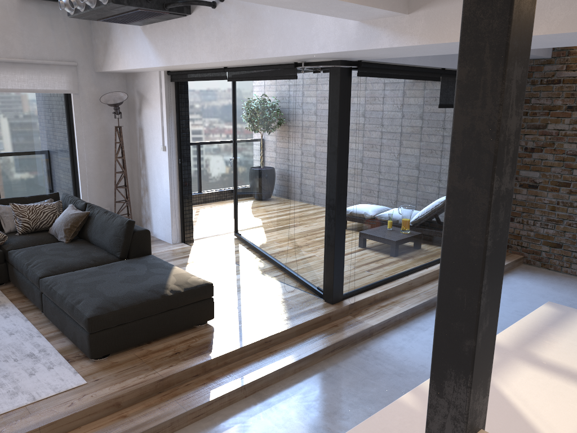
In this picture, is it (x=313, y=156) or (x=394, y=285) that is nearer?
(x=313, y=156)

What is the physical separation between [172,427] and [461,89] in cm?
269

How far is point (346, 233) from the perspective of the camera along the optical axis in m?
4.40

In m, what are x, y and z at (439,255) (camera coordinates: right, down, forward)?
(1.68, 0.35, 5.58)

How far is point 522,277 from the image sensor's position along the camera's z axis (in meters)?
5.72

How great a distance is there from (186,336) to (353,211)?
177cm

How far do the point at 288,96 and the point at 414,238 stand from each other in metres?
1.94

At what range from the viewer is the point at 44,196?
5572 mm

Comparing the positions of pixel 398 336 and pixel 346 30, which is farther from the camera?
pixel 398 336

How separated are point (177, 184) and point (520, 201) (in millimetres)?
4191

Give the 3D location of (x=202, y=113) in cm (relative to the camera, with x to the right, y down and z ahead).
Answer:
(-743, -954, 4292)

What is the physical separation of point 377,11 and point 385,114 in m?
1.76

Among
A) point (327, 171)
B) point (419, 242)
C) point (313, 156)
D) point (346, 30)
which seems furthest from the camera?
point (419, 242)

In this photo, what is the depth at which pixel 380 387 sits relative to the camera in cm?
349

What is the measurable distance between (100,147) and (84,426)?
4.24 m

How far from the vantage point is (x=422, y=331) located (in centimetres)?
436

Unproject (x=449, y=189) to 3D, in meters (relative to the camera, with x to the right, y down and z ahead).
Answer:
(0.34, -0.07, 1.04)

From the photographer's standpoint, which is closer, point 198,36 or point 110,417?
point 110,417

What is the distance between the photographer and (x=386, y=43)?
9.79 feet

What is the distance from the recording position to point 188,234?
20.7 feet

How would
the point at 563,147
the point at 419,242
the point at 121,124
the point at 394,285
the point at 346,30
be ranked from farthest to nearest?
the point at 121,124
the point at 563,147
the point at 419,242
the point at 394,285
the point at 346,30

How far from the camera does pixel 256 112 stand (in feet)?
18.4

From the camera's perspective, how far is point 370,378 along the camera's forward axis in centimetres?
360
